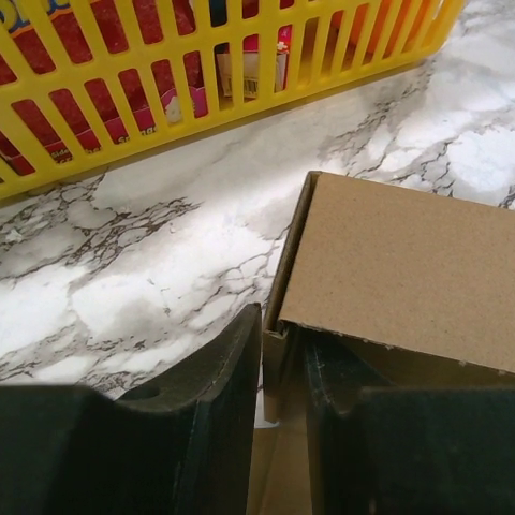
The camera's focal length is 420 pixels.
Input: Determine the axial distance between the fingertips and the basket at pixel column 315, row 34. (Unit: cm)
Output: 15.6 centimetres
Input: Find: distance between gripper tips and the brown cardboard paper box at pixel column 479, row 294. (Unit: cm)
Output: 7.2 centimetres
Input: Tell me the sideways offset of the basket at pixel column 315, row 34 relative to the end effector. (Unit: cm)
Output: right by 1.6 centimetres
